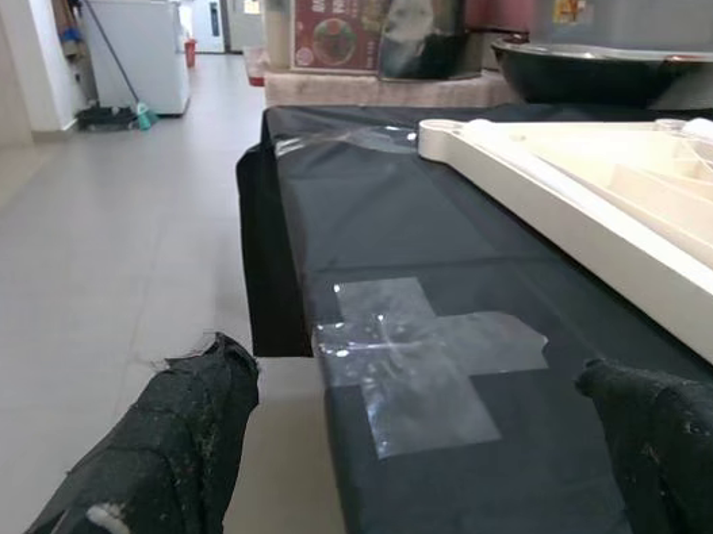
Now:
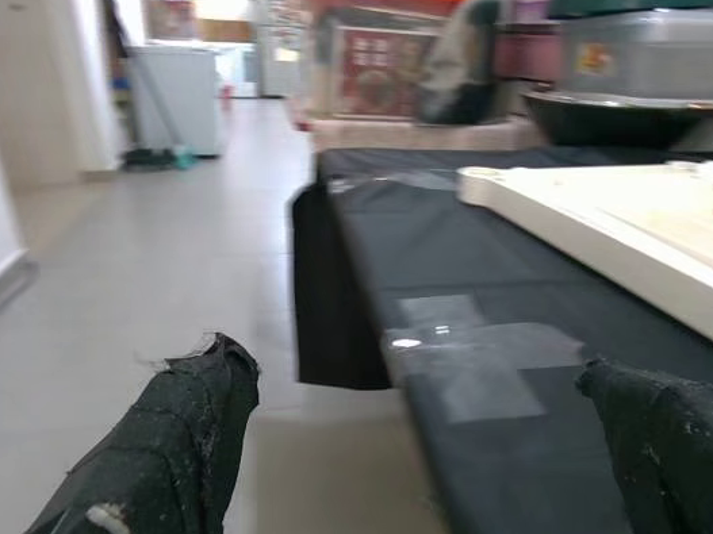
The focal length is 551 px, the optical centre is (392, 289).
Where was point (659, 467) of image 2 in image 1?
on the gripper
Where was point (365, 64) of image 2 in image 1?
[324, 11]
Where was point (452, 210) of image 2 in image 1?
[408, 174]
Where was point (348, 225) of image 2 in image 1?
[288, 193]
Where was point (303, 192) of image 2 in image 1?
[248, 154]
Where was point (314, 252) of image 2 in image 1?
[267, 220]
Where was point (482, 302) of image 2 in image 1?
[429, 286]
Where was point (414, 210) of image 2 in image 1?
[366, 175]
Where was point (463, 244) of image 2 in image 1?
[417, 215]
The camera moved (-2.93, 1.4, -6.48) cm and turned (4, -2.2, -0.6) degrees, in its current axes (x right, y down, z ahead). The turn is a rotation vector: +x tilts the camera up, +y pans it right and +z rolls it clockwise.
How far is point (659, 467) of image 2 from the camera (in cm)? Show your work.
Same point in image 1: it moves with the camera, so can't triangulate
Depth by eye ≈ 8.0 cm
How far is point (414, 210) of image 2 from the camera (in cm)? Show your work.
Same point in image 1: (366, 175)
Lens distortion: small
Corrected for the turn = (366, 175) rotated by (-4, 2.2, 0.6) degrees = (388, 215)
Disparity in x = 388 - 414 = -26 px
Pixels from centre = 388 - 392 = -4 px
Depth = (focal length · move right - pixels from centre · move ahead) / disparity = (551 · (-2.93) - (-4) · (-6.48)) / (-26) = (-1614.43 - 25.92) / (-26) = -1640.35 / (-26) = 63.1 cm
